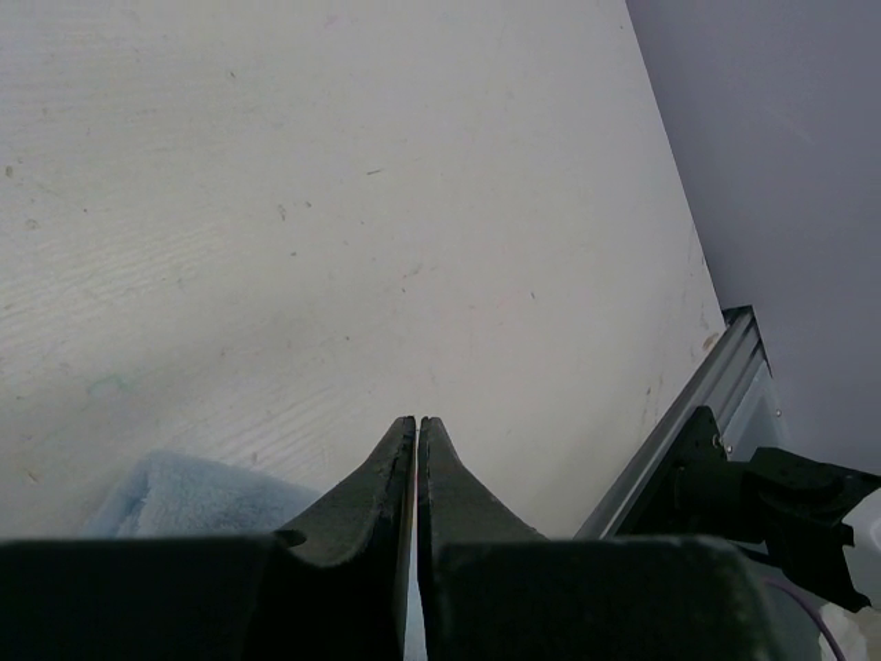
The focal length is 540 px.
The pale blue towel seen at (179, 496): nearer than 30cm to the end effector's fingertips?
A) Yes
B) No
A) Yes
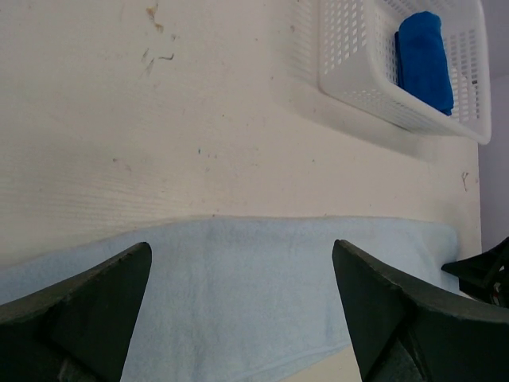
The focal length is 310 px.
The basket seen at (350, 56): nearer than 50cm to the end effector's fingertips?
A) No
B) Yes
B) Yes
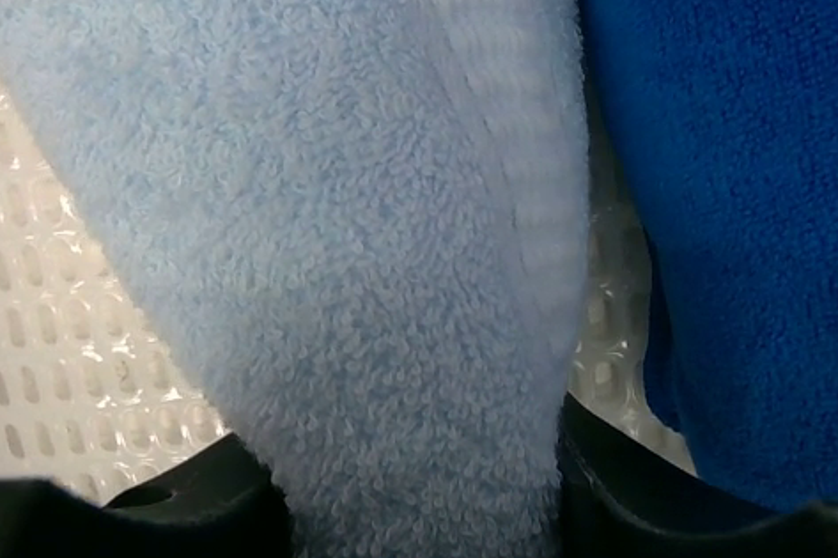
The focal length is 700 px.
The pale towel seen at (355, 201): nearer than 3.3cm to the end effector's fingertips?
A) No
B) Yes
A) No
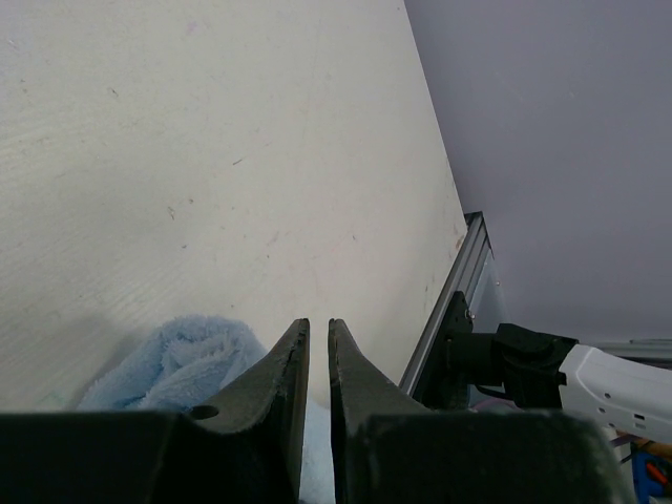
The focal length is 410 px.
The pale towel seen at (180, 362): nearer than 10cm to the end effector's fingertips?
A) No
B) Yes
B) Yes
